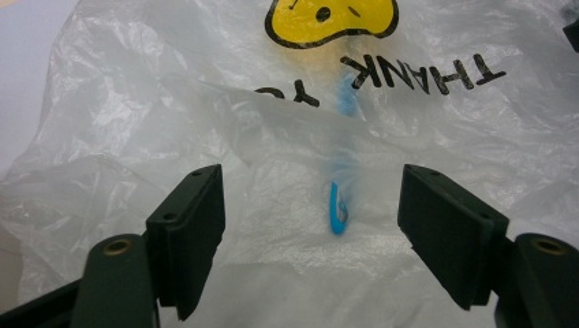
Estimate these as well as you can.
Check which of the bag at pixel 206,123 and pixel 473,237 is farther from the camera.
the bag at pixel 206,123
what depth is pixel 400,125 at
Report lengths in inches.
around 8.1 inches
which of pixel 48,230 and pixel 104,78 does the camera see from farther away
pixel 104,78
